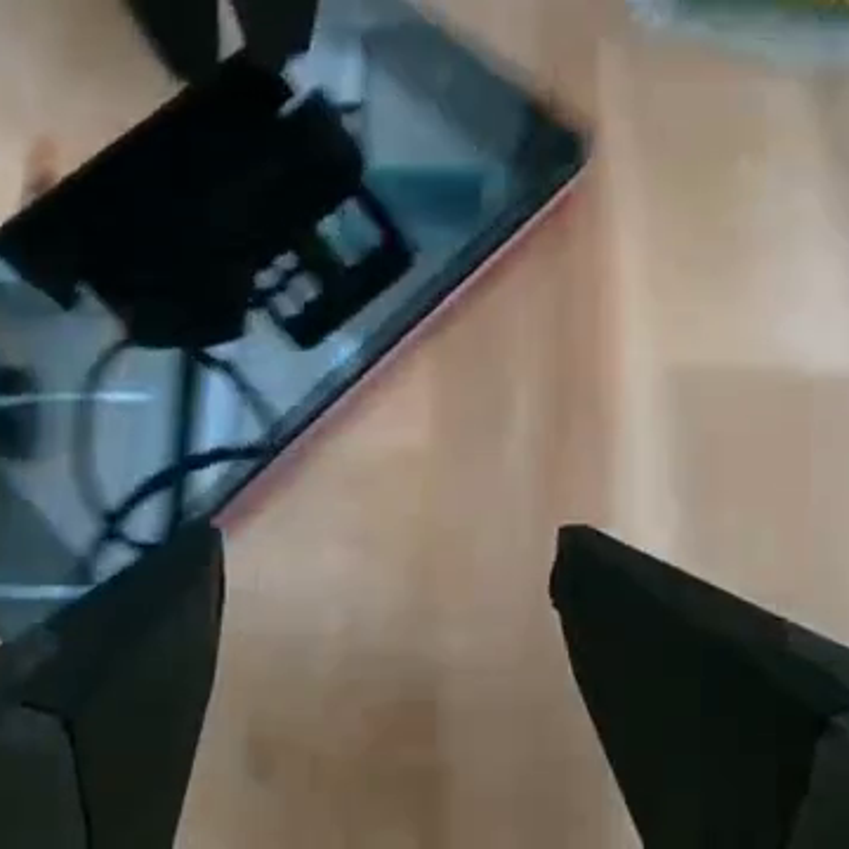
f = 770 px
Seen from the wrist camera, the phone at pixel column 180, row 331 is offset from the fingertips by 4.0 centimeters to the left.
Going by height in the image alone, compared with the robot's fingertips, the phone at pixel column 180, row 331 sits higher.
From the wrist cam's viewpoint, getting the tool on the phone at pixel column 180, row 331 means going up.
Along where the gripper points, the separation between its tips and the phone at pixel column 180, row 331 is 5.1 centimeters.
